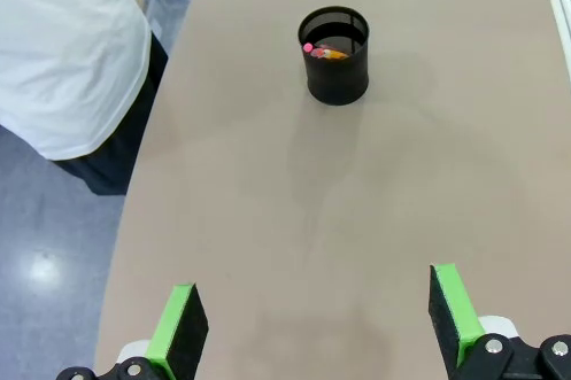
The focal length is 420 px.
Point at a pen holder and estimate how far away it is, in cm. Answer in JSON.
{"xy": [334, 29], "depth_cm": 50.8}
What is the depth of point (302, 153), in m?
0.519
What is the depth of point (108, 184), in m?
0.809
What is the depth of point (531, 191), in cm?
46.9
